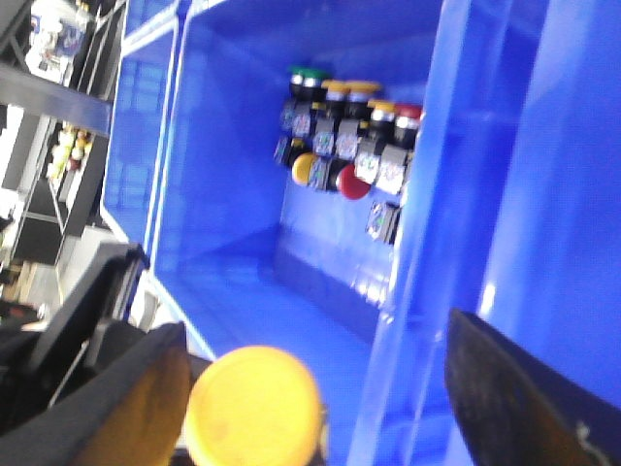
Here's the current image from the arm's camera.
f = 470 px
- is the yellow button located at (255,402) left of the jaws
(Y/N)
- Y
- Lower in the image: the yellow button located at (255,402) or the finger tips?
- the yellow button located at (255,402)
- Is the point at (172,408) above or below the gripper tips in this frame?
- below
